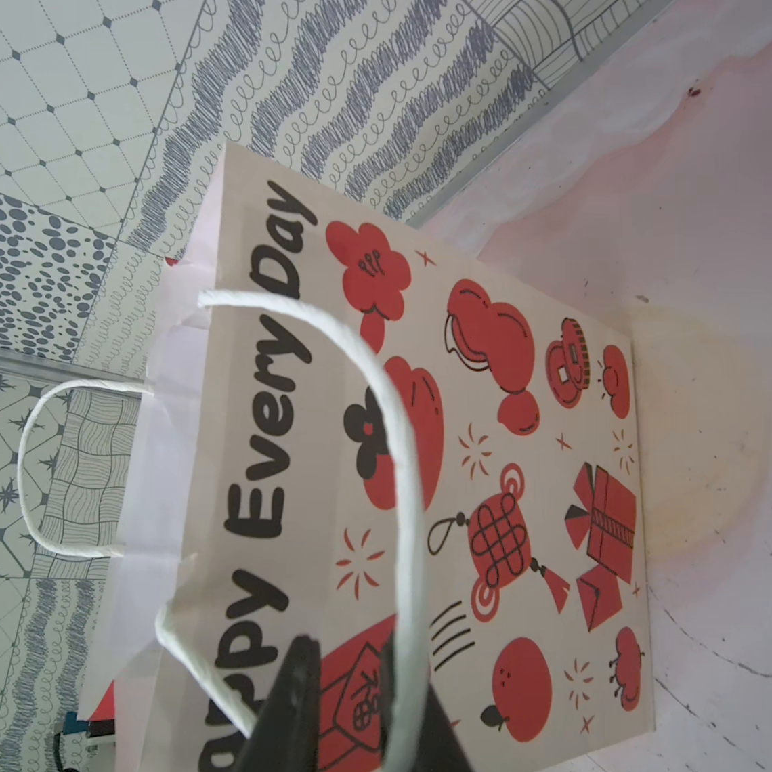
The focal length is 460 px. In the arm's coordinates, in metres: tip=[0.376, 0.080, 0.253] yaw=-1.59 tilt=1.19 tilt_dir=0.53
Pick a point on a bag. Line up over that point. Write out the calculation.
Bag: pixel (510, 422)
Where the gripper would land: (733, 645)
Error right in the image: about -0.023 m
Error up in the image: about 0.086 m
Image right, in the arm's axes = (cos(yaw), sin(yaw)) = (cos(-1.59), sin(-1.59)) = (-0.019, -1.000)
Image up, in the arm's axes = (-sin(yaw), cos(yaw)) = (1.000, -0.019)
Move = error right * image right + error up * image up = -0.023 * (-0.019, -1.000) + 0.086 * (1.000, -0.019) = (0.086, 0.021) m
New position = tip + move = (0.376, 0.080) + (0.086, 0.021) = (0.462, 0.101) m
Length of the move = sqrt(0.086^2 + 0.021^2) = 0.089 m
Lined up already (within 0.02 m)? 0.089 >= 0.02, so no
